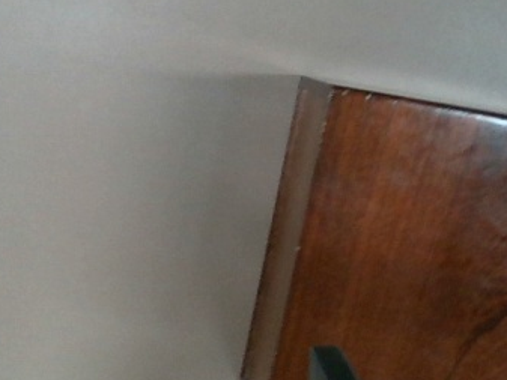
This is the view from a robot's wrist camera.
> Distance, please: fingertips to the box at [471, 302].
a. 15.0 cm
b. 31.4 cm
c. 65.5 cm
b. 31.4 cm
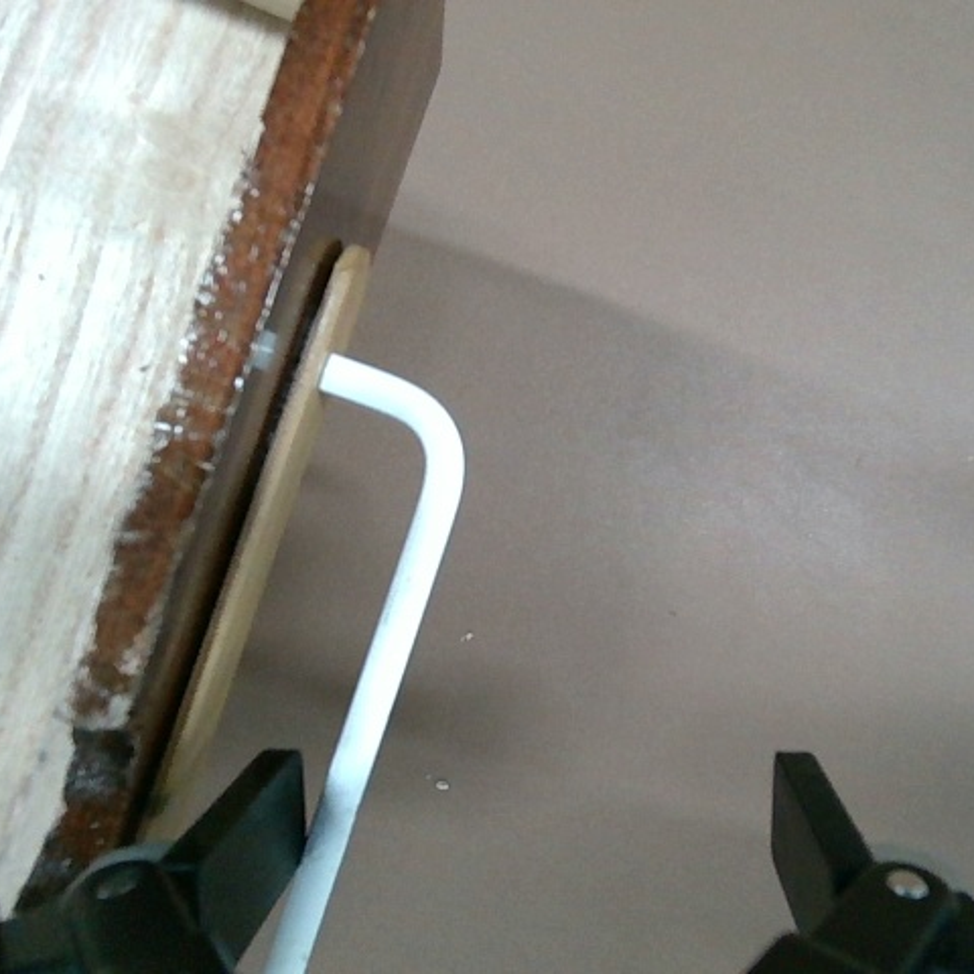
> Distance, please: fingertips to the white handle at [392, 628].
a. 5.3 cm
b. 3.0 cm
a. 5.3 cm
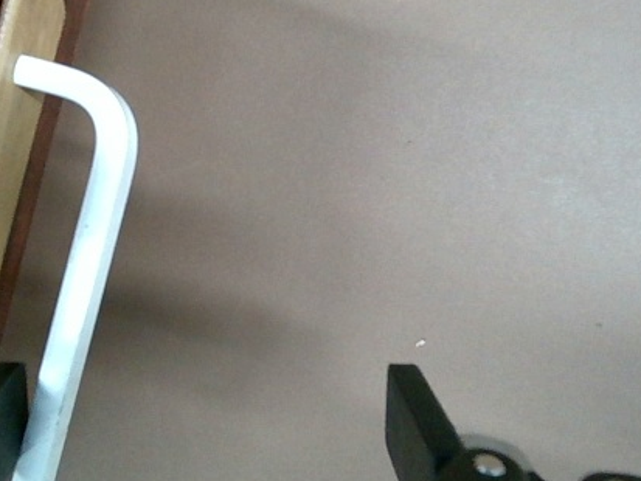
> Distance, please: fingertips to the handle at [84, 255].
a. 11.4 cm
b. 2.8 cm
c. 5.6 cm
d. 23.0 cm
c. 5.6 cm
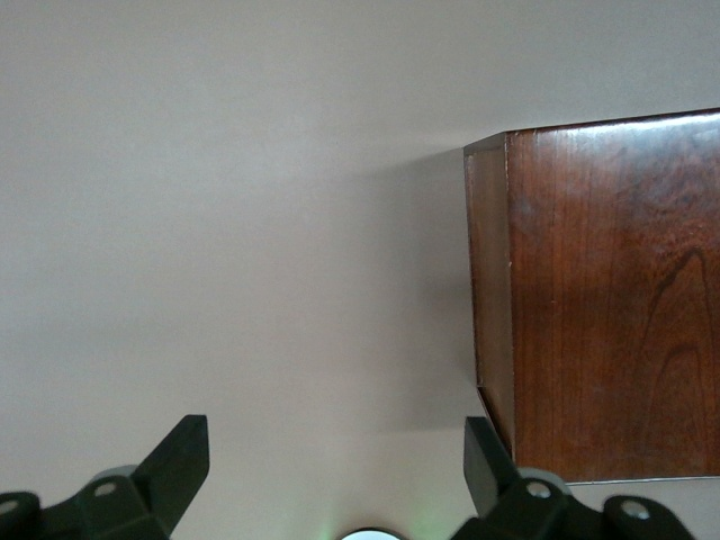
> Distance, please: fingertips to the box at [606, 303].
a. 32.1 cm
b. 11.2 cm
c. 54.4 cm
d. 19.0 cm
a. 32.1 cm
